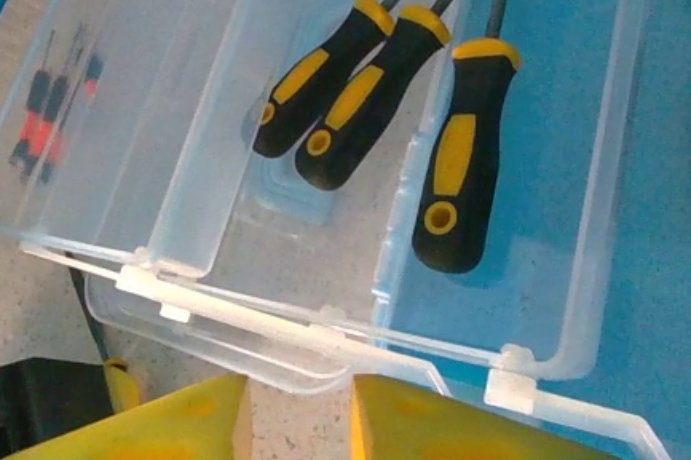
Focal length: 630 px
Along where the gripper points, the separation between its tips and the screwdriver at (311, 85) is 12.1cm.
